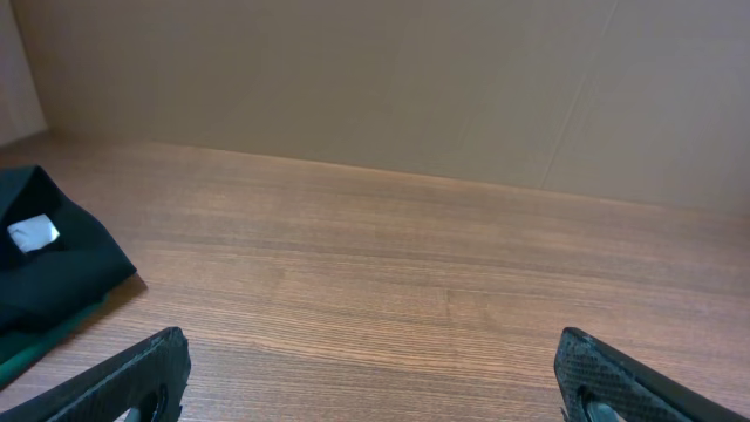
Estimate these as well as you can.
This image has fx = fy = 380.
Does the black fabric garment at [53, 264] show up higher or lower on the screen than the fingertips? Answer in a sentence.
The black fabric garment at [53, 264] is higher in the photo.
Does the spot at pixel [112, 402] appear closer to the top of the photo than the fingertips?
No.
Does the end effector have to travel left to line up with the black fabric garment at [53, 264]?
Yes
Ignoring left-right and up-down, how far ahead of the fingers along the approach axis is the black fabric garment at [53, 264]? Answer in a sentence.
Measured along the approach axis, the fingertips are short of the black fabric garment at [53, 264] by 7.0 in.
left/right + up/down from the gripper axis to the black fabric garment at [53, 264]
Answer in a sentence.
To center the black fabric garment at [53, 264] on the tool axis, the gripper moves 10.0 in left and 3.8 in down.
